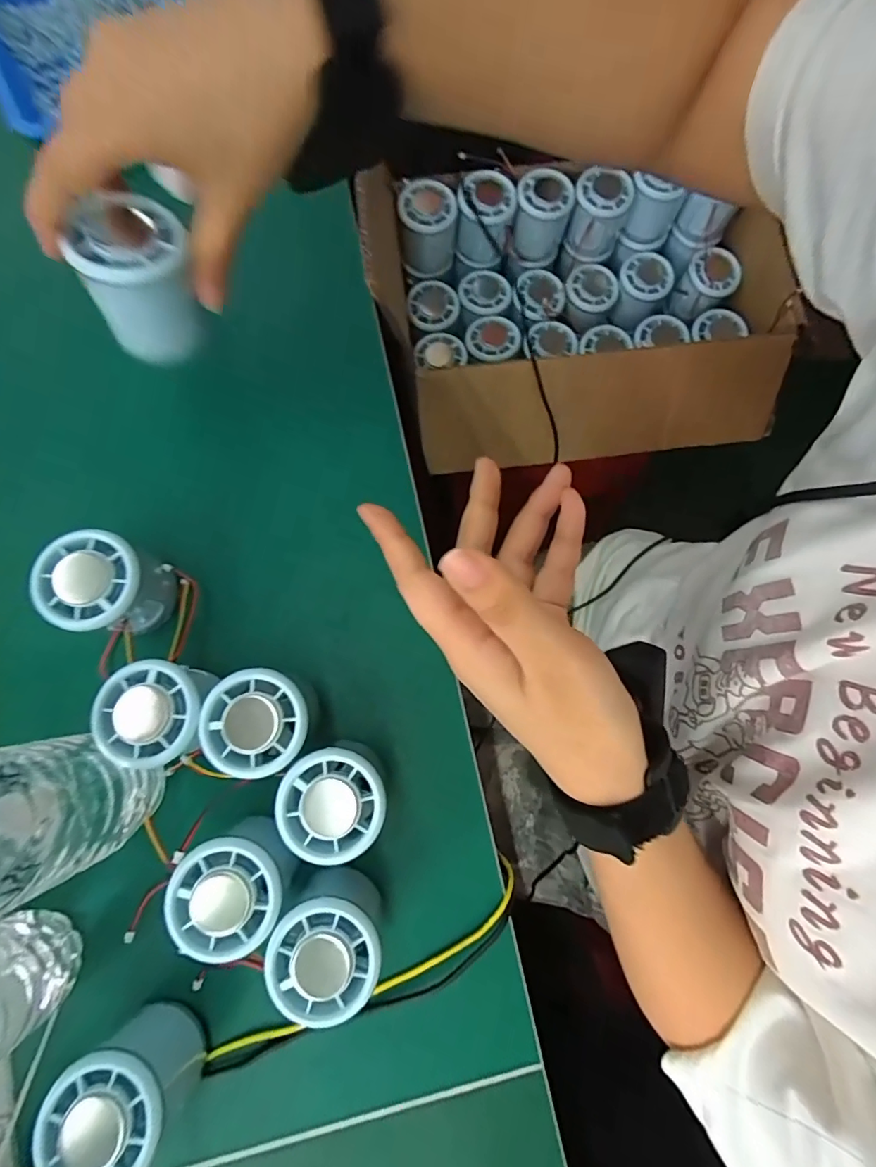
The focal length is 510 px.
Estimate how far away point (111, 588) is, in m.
0.280
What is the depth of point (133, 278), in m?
0.240
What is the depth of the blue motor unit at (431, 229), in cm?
52.3
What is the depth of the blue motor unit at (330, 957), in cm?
27.9
